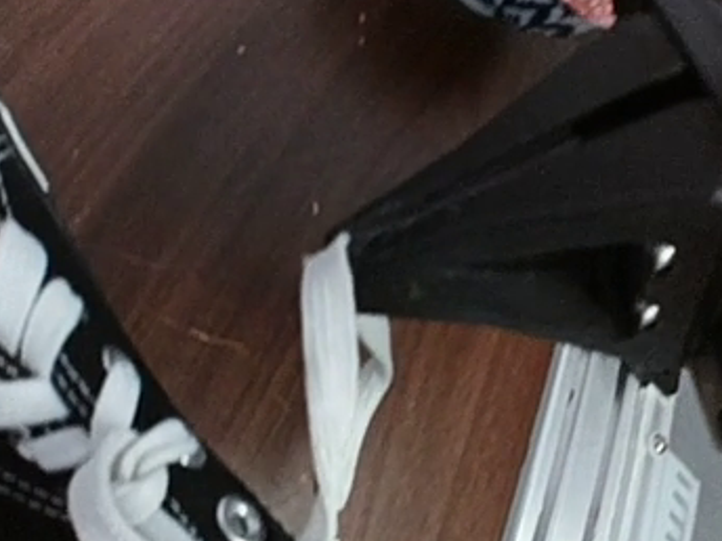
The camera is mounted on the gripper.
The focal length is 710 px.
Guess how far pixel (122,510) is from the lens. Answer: That's 3.9 in.
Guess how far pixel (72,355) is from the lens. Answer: That's 4.4 in.
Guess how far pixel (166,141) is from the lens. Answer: That's 7.8 in.
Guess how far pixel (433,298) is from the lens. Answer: That's 5.6 in.
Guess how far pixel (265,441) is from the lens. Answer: That's 7.5 in.
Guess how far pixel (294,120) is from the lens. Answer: That's 9.0 in.
